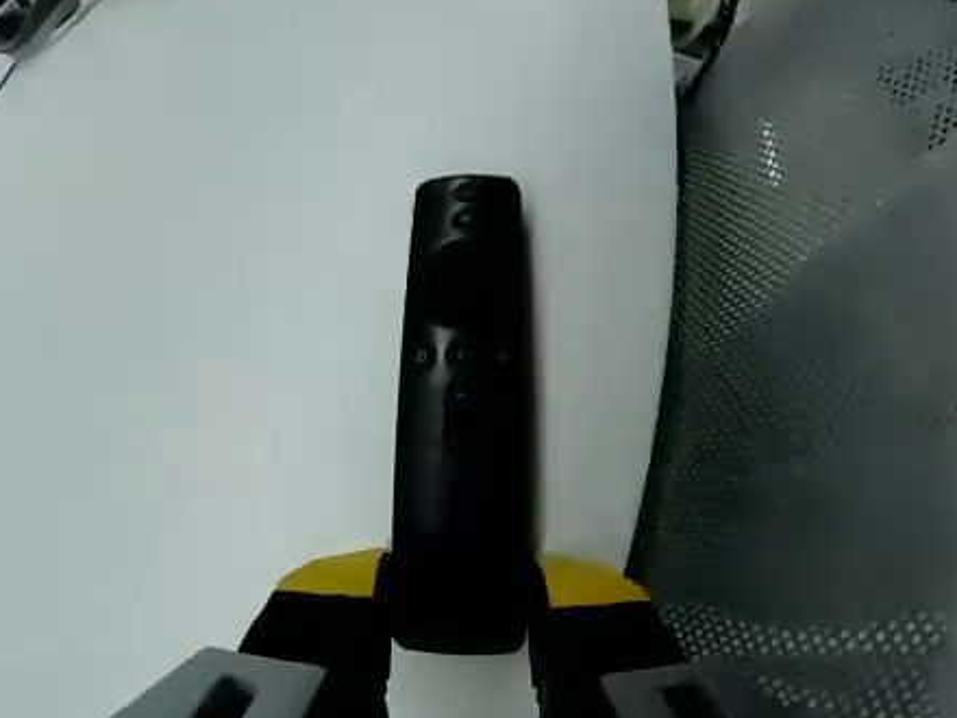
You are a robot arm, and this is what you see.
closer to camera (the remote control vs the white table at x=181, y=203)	the remote control
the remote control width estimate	3.5 cm
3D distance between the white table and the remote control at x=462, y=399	16.0 cm
